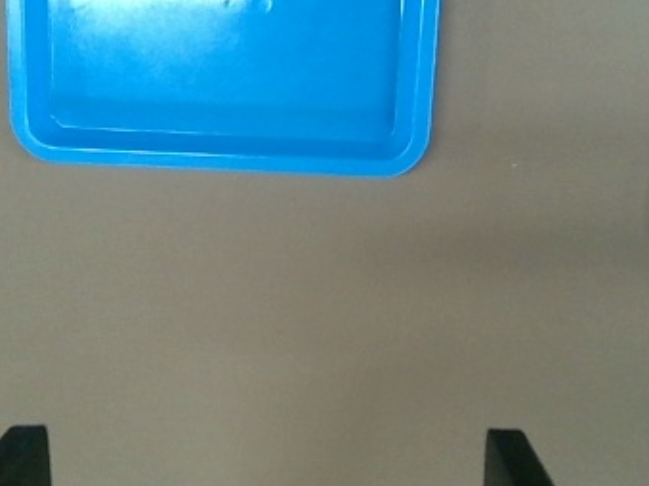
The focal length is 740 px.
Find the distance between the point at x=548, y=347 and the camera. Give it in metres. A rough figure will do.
0.66 metres.

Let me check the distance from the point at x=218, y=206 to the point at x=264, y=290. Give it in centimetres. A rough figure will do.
8 centimetres.

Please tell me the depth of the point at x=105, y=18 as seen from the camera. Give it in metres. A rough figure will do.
0.58 metres.

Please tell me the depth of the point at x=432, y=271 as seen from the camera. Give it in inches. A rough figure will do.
25 inches.

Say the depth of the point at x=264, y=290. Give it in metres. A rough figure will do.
0.65 metres.

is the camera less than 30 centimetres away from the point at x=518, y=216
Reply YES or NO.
NO.

